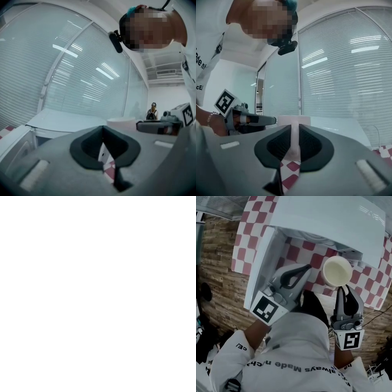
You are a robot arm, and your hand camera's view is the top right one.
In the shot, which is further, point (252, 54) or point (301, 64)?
point (252, 54)

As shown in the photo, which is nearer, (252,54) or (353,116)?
(353,116)

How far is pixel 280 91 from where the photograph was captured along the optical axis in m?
1.013

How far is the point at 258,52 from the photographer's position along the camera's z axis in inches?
97.02

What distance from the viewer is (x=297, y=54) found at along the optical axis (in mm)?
784

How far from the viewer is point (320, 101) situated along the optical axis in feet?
1.797

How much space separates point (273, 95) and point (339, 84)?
3.559ft

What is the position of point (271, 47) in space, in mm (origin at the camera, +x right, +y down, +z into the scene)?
(-736, -1636, 1576)

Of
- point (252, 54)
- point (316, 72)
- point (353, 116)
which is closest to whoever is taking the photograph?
point (353, 116)

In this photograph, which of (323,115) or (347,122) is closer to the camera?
(347,122)

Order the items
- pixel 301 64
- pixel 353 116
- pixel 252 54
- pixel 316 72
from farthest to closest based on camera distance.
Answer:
pixel 252 54 → pixel 301 64 → pixel 316 72 → pixel 353 116

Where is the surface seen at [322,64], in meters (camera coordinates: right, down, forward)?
(0.294, -0.347, 0.545)

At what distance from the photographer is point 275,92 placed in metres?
1.143

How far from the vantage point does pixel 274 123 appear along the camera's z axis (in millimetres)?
194

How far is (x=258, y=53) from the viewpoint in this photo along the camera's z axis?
2470mm

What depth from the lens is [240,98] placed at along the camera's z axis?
201.8 cm

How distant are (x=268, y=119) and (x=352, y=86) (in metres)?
0.597

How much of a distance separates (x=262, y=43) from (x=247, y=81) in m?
1.854

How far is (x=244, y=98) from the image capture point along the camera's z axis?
2.126m

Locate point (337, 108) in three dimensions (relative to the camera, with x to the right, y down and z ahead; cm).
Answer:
(36.1, 9.3, 44.2)

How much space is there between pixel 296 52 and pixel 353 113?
3.346ft

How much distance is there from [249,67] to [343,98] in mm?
3258

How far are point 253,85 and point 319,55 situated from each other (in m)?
2.696
